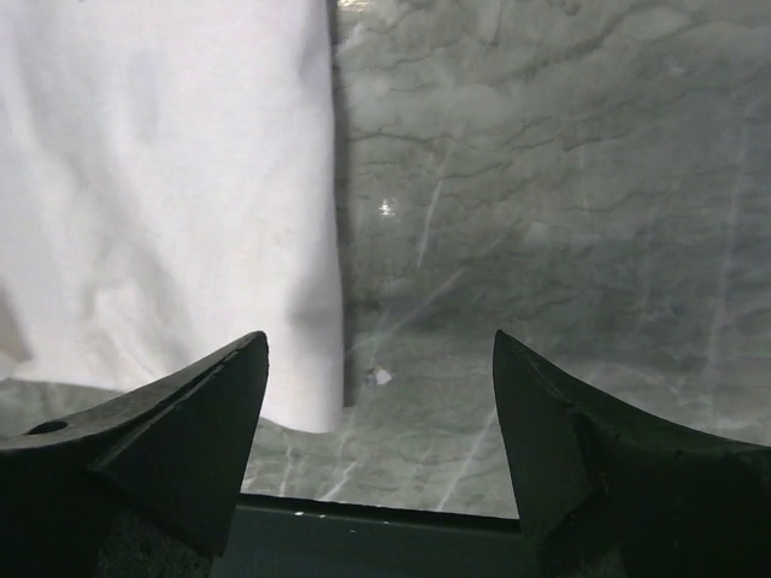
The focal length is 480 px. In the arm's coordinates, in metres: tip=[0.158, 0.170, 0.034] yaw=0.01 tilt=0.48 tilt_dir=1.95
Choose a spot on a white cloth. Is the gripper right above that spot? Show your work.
White cloth: at (166, 205)
Where the gripper would land: (394, 308)
Gap right in the image: about -0.084 m
Gap up in the image: about 0.035 m
Image right, in the arm's axes = (cos(yaw), sin(yaw)) = (cos(0.01), sin(0.01)) = (1.000, 0.010)
Image up, in the arm's axes = (-sin(yaw), cos(yaw)) = (-0.010, 1.000)
Move = gap right * image right + gap up * image up = -0.084 * (1.000, 0.010) + 0.035 * (-0.010, 1.000) = (-0.084, 0.034) m
Target = tip + move = (0.158, 0.170) + (-0.084, 0.034) = (0.074, 0.204) m
Distance to move = sqrt((-0.084)^2 + 0.034^2) = 0.091 m
Lined up (within 0.02 m)? 0.091 >= 0.02, so no
